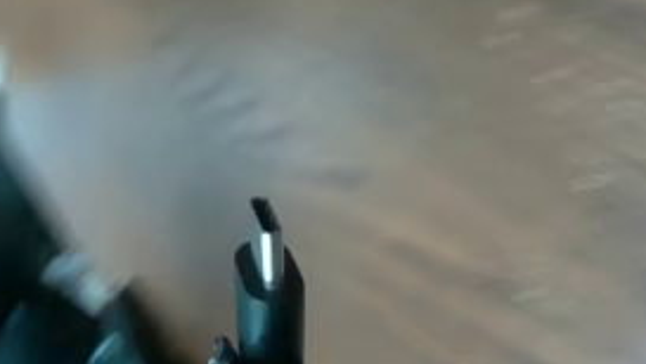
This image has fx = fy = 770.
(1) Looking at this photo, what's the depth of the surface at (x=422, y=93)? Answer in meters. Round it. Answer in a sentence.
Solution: The distance between the lens and the surface at (x=422, y=93) is 0.24 m.
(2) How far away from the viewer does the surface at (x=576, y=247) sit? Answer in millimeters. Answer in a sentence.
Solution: The z-distance from the camera to the surface at (x=576, y=247) is 205 mm.
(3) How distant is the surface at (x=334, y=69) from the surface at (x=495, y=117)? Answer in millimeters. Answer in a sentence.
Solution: Measured in 3D, the distance from the surface at (x=495, y=117) to the surface at (x=334, y=69) is 77 mm.
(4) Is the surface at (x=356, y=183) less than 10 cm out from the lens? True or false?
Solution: false
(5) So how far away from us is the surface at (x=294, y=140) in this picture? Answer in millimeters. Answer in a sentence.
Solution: Looking through the camera, the surface at (x=294, y=140) is about 311 mm away.
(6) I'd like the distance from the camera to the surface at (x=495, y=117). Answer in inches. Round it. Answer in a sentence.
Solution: Along the camera's viewing axis, the surface at (x=495, y=117) is 9 in out.
